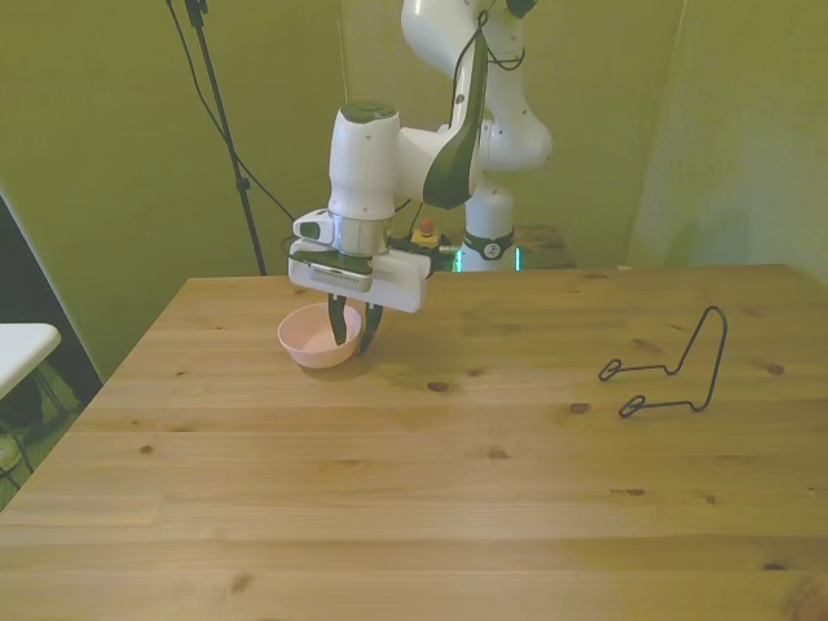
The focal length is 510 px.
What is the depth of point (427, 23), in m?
0.706
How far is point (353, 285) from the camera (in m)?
0.709
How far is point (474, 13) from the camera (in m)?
0.726
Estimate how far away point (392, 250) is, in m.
0.685
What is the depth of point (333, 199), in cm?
65.0
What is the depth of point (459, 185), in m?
0.667
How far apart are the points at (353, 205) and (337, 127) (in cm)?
9.2
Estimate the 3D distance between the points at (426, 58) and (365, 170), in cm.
26.5
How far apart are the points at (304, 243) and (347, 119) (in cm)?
17.9
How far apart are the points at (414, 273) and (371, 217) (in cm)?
9.2
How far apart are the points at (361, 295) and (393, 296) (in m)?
0.048
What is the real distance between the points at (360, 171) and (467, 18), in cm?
28.9
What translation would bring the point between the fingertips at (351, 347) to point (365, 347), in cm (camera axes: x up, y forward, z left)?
0.2, -2.2, -2.4
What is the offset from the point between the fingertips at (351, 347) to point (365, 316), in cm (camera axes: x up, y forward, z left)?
4.8, -4.5, -2.6
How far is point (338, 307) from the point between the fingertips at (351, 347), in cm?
7.3
